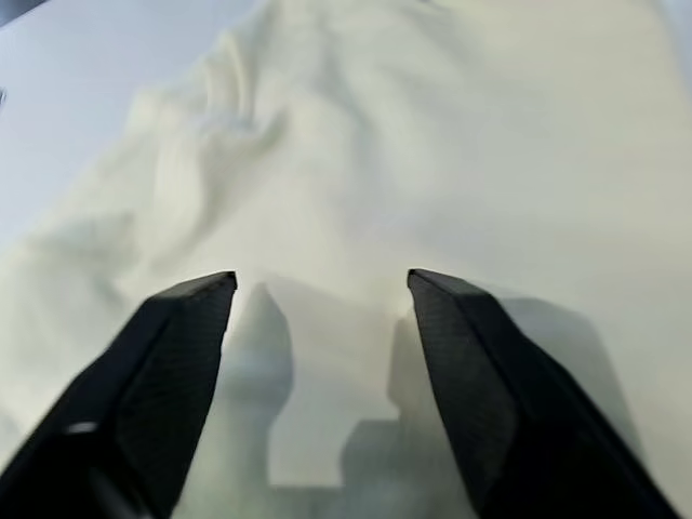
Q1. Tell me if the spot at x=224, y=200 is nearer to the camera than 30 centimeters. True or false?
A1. True.

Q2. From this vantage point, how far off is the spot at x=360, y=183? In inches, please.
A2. 5.6 inches.

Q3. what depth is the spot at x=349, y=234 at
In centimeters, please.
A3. 12.7 centimeters.

